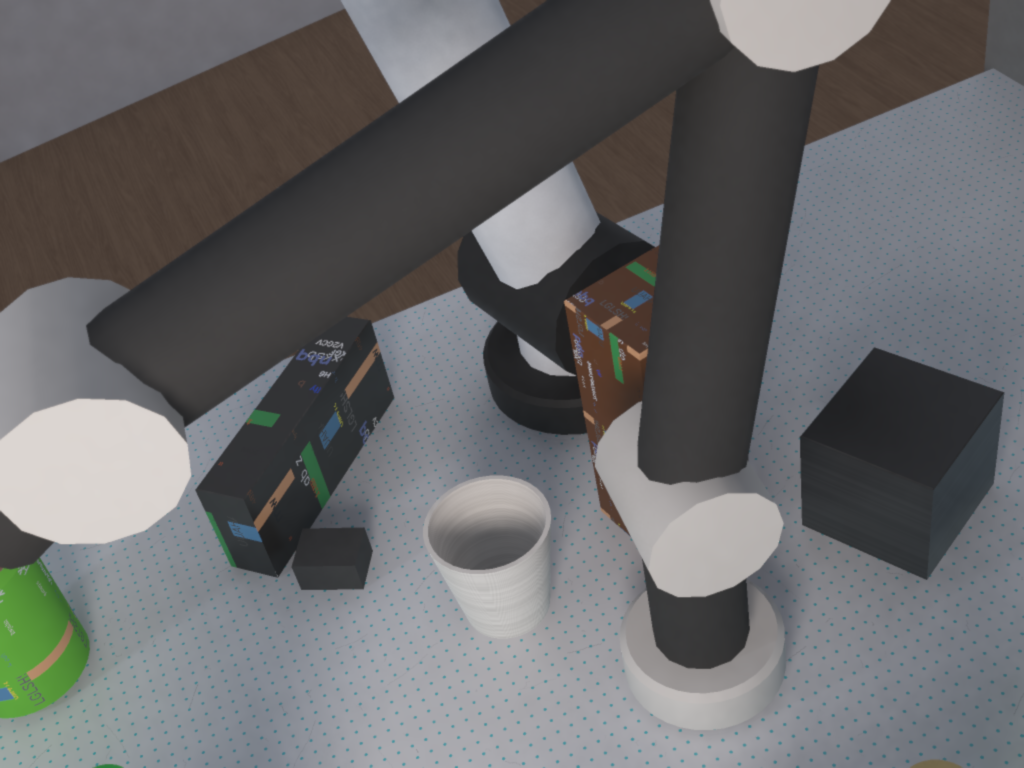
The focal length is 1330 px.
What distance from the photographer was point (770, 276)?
591mm

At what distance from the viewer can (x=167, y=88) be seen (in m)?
3.327

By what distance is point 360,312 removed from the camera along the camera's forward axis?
8.305ft

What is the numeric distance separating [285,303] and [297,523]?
443 millimetres

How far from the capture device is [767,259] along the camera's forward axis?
0.583 m

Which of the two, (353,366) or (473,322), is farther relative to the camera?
(473,322)

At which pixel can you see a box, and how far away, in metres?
(296, 447), 0.907 metres

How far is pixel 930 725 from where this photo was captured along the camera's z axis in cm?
75.1

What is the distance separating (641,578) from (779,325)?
0.261 metres

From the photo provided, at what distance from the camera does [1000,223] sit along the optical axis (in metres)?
1.064

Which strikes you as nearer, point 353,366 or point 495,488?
point 495,488

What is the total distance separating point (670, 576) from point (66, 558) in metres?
0.490

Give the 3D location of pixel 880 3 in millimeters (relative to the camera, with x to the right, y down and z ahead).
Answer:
(139, -143, 502)

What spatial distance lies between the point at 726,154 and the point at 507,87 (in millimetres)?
104

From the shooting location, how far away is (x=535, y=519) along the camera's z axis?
837 millimetres

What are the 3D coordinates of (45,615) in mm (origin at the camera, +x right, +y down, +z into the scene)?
(-290, 144, 830)

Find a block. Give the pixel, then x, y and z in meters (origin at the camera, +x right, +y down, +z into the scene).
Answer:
[332, 558], at (-0.119, 0.116, 0.883)

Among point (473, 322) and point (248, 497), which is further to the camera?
point (473, 322)

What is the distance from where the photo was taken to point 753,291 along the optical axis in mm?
589
